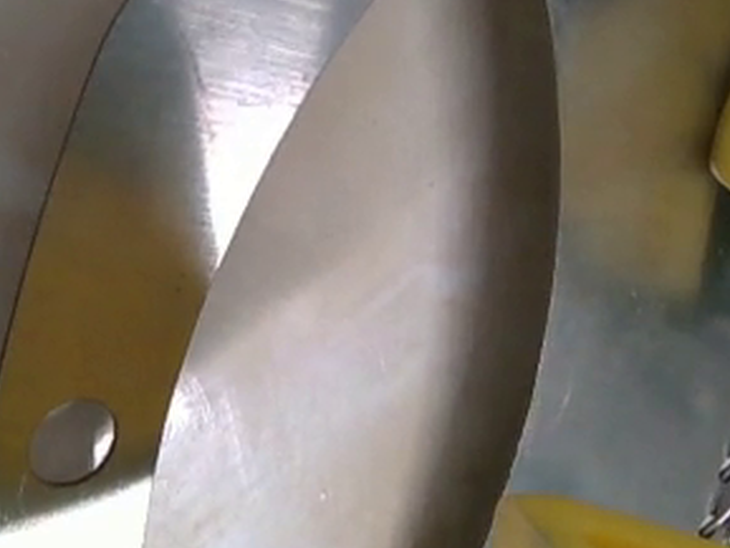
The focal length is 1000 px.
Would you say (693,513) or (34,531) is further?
(693,513)

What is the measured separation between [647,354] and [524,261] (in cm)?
2.6

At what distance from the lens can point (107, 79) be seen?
92 millimetres

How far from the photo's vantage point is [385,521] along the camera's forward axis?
13.6 cm

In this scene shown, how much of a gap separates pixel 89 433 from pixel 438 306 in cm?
5.3

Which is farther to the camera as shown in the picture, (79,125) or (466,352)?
(466,352)

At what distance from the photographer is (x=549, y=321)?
0.458 feet

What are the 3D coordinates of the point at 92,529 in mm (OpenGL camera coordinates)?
(-28, -26, -101)

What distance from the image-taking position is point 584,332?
0.470 ft

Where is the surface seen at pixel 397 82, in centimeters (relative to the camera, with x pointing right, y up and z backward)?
(0.4, 2.3, -12.1)

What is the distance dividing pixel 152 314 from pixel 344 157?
3.1cm

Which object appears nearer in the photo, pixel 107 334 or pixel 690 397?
pixel 107 334

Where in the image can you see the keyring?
[89, 218]

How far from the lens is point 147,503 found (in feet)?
0.356

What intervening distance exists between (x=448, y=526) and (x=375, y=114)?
0.059m

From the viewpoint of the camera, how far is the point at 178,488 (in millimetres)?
111

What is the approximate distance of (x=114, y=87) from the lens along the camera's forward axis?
92 mm

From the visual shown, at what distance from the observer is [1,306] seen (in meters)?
0.091
